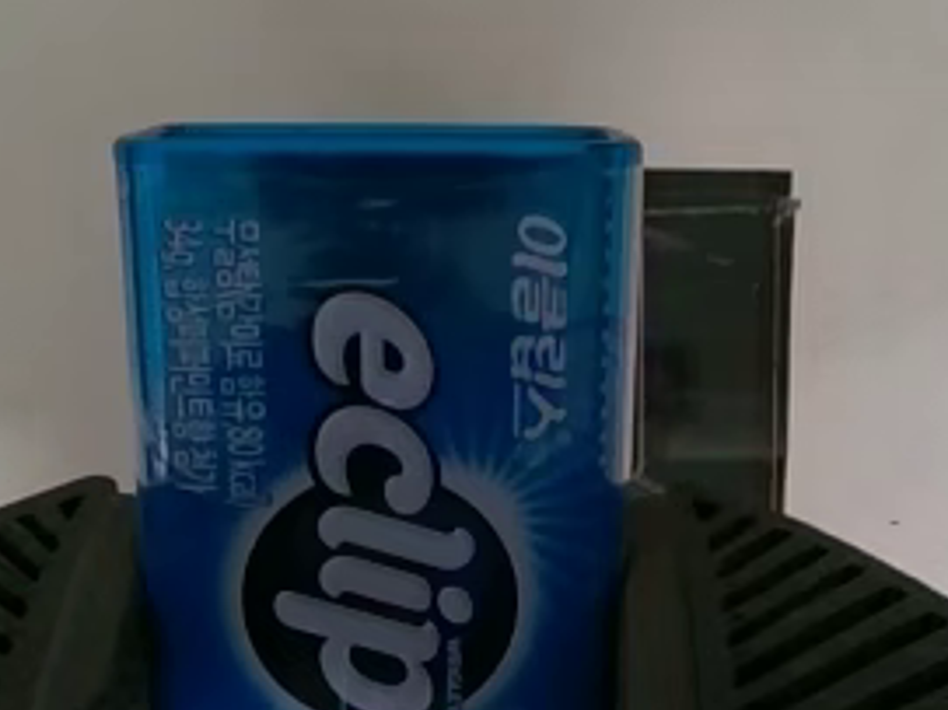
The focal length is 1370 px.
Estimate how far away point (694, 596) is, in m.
0.106
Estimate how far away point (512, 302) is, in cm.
10.4
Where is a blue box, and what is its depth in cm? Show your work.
Location: (386, 316)
Edge pixels: (145, 584), (613, 584)
Size in pixels = 613 − 145 = 468 px
Physical size ≈ 3.8 cm
Distance = focal length × physical size ÷ size in pixels = 1370 × 3.8 ÷ 468 = 11.1 cm
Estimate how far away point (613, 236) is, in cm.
10.5
